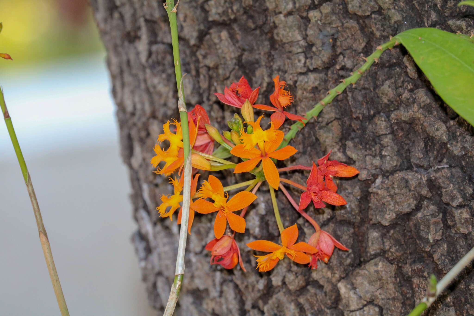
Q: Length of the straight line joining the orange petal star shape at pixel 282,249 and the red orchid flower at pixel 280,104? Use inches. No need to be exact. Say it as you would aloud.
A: Two inches.
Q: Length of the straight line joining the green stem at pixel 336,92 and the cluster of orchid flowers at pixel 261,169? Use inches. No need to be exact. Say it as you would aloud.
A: Two inches.
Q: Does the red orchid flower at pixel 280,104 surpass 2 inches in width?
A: No.
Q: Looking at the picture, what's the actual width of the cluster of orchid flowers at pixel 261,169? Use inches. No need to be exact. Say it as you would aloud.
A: Three inches.
